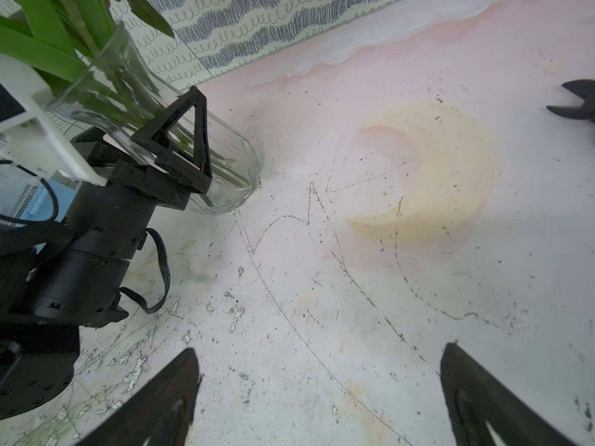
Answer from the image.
- Quick one: how much further out is the surface at (161, 306) than the surface at (365, 417)?
- roughly 15.1 cm
- How far would I have to move to get from the surface at (517, 47) to the surface at (161, 306) in a straight line?
- roughly 47.3 cm
- depth of the surface at (385, 60)
- roughly 30.4 cm
- Is the surface at (379, 58) or is the surface at (517, 47) the farther one from the camera?
- the surface at (379, 58)
- Which is nearest the camera out of the surface at (531, 261) and the surface at (146, 136)?
- the surface at (531, 261)
- What's the 3D distance the surface at (146, 136) to the surface at (385, 60)?
- roughly 28.1 cm
- How far is the surface at (531, 261) away from the surface at (365, 417)?
- roughly 15.5 cm
